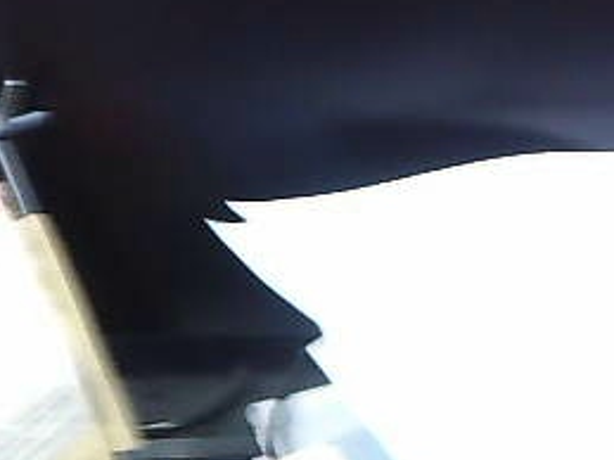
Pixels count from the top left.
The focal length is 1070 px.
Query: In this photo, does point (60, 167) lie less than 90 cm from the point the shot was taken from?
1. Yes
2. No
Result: 1. Yes
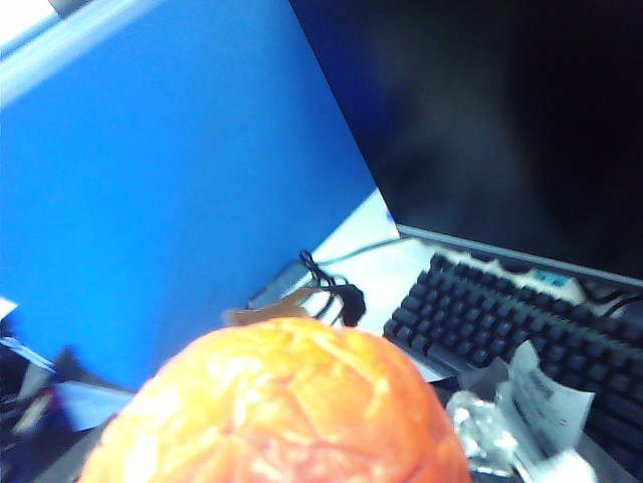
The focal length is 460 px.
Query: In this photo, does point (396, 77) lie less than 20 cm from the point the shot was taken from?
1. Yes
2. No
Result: 2. No
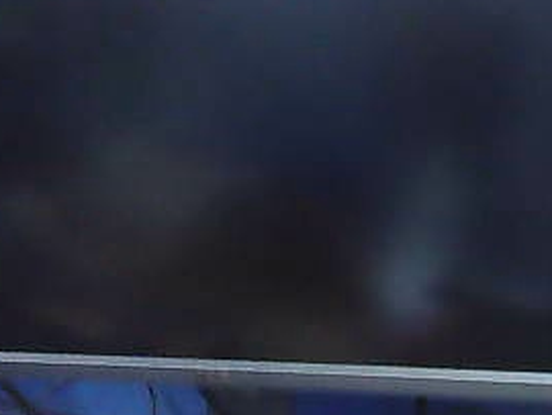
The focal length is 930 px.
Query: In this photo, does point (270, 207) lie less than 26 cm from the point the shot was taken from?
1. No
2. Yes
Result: 1. No
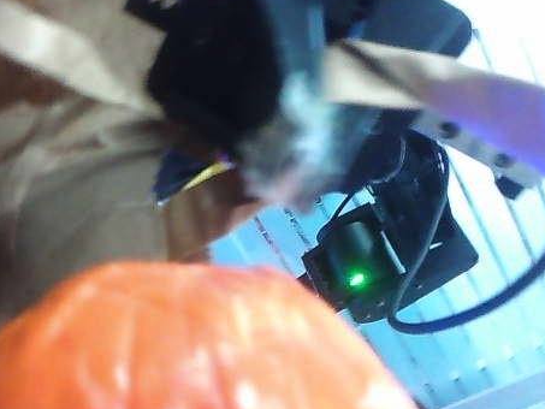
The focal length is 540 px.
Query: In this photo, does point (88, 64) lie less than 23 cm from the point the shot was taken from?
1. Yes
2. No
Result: 1. Yes
